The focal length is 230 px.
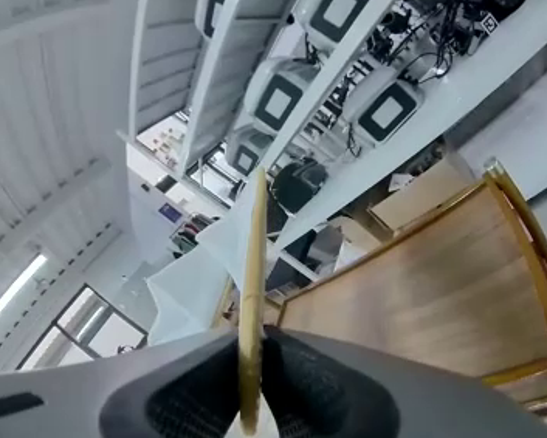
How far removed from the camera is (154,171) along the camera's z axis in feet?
16.874

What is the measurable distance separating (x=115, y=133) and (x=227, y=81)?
216.1 centimetres

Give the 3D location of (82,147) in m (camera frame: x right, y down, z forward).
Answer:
(-2.126, -0.803, 2.097)

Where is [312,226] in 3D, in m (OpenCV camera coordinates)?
(0.205, 0.042, 1.237)

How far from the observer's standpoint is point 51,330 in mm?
2813

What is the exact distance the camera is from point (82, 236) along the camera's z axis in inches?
124.59

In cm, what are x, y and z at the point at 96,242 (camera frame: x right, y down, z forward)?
(-321.0, 43.7, 361.6)

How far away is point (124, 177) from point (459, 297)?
11.878ft

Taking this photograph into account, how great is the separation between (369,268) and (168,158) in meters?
1.347

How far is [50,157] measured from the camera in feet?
5.649

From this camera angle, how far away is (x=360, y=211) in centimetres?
118.0

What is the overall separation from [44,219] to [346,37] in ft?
9.923

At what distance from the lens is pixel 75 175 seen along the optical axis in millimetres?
2237

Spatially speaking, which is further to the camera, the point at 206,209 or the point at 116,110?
the point at 206,209

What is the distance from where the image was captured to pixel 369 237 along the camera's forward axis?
1222mm

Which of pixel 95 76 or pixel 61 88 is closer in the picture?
pixel 61 88

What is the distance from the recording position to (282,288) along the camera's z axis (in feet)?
6.903

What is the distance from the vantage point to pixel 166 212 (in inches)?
179.51

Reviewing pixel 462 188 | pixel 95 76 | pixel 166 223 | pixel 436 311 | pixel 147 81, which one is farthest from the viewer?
pixel 166 223

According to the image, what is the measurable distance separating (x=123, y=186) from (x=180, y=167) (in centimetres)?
242.7

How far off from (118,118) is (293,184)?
7.594 ft

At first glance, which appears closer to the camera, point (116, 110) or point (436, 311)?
point (436, 311)

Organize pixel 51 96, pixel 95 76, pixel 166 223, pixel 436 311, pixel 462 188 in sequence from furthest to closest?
pixel 166 223
pixel 95 76
pixel 51 96
pixel 462 188
pixel 436 311
